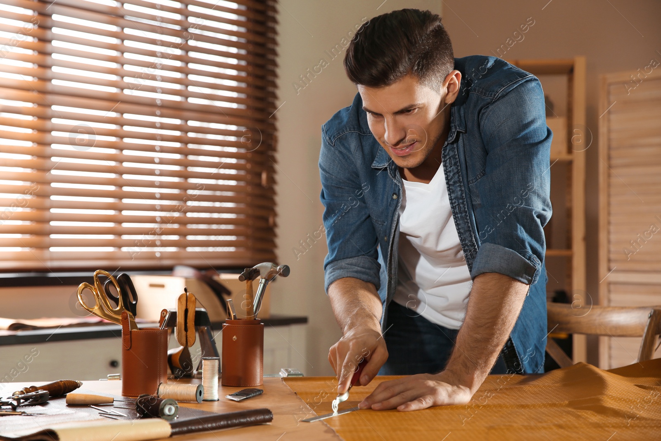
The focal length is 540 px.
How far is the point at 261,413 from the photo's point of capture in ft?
2.44

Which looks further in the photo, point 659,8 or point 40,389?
point 659,8

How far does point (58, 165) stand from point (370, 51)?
49.5 inches

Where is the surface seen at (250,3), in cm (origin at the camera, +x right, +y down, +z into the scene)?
(-34, -92, 229)

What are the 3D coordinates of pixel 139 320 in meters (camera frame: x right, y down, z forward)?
(-0.63, 0.33, 1.80)

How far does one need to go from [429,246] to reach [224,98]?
1278mm

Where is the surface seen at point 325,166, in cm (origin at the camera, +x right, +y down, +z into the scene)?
(-1, -14, 139)

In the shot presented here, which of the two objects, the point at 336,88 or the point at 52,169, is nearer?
the point at 52,169

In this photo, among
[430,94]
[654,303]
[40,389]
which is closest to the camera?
[40,389]

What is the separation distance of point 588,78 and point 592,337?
50.3 inches

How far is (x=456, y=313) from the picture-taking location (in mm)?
1359

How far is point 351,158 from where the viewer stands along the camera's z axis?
53.2 inches

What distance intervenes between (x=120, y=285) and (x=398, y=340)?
0.74 meters

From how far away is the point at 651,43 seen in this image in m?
2.64

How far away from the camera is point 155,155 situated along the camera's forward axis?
2.07 meters

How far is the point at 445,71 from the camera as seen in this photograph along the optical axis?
3.84 feet

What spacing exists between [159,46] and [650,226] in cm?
213

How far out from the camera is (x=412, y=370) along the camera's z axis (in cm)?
141

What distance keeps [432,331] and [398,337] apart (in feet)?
0.30

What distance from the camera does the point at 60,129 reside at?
72.4 inches

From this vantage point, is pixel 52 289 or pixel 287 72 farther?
pixel 287 72

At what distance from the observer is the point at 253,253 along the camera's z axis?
90.4 inches

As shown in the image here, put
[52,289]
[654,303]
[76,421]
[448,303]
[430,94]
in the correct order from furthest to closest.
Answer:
[654,303]
[52,289]
[448,303]
[430,94]
[76,421]
